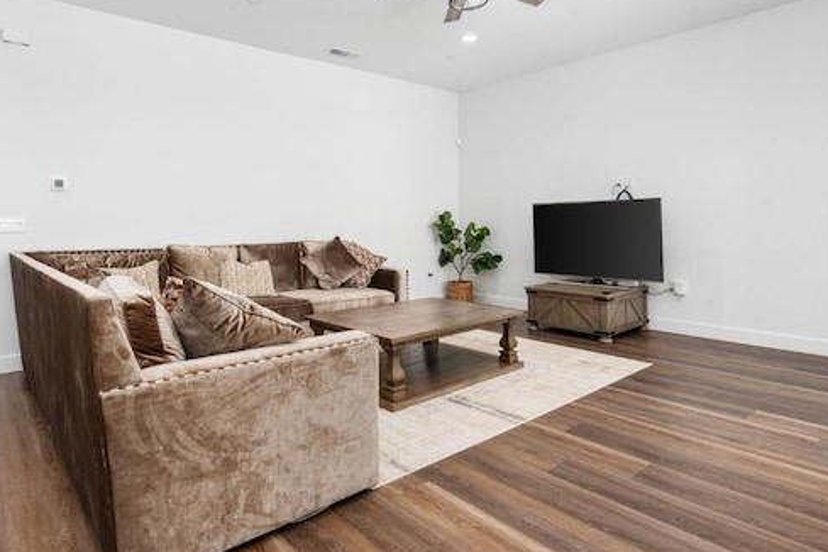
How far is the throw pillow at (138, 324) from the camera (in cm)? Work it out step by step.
Endpoints: (119, 273), (165, 364)
Actual span ≈ 32.6 cm
Span in pixels = √((165 − 119)² + (364 − 273)²) = 102 px
Focal length ≈ 500 px
Depth = focal length × actual span ÷ span in pixels = 500 × 32.6 ÷ 102 = 159.8 cm
